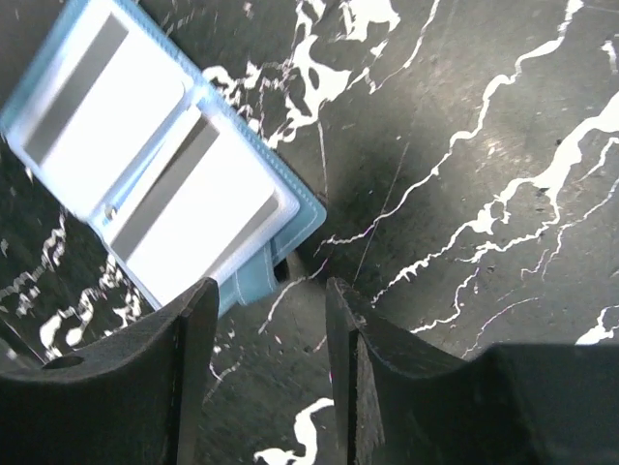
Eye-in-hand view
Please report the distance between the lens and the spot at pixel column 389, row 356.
7.7 centimetres.

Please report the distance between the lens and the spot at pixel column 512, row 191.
17.2 centimetres.

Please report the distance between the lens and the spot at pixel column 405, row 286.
19.0 centimetres.

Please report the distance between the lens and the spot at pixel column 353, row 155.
18.4 centimetres.

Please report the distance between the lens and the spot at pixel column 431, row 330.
19.2 centimetres.

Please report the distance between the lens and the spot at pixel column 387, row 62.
17.3 centimetres.

